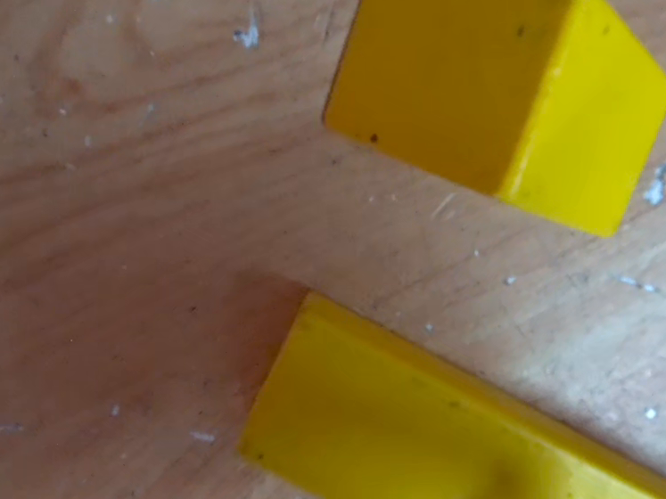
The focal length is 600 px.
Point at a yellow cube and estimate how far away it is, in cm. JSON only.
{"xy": [500, 83], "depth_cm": 8.6}
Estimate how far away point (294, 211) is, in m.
0.11
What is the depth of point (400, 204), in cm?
11.4
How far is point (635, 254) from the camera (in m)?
0.12
